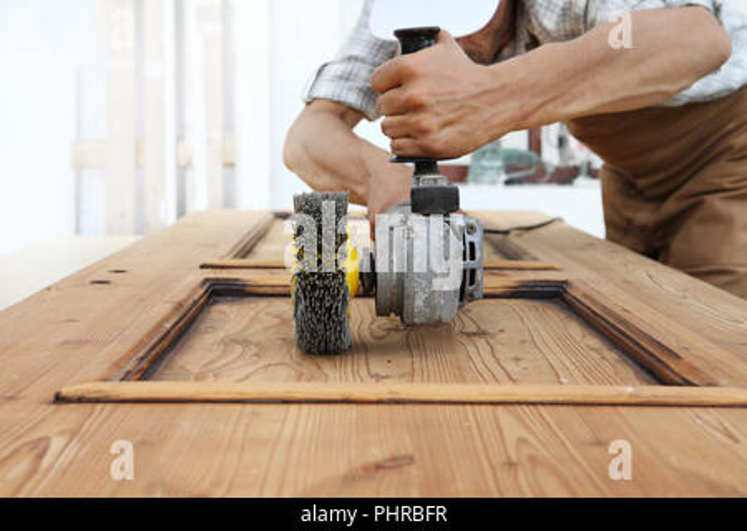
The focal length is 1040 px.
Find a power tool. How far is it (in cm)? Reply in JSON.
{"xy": [399, 259], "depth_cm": 83.4}
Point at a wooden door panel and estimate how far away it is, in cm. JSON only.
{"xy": [404, 347], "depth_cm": 87.2}
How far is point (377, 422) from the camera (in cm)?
70.7
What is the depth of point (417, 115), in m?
1.03
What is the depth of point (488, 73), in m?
1.04
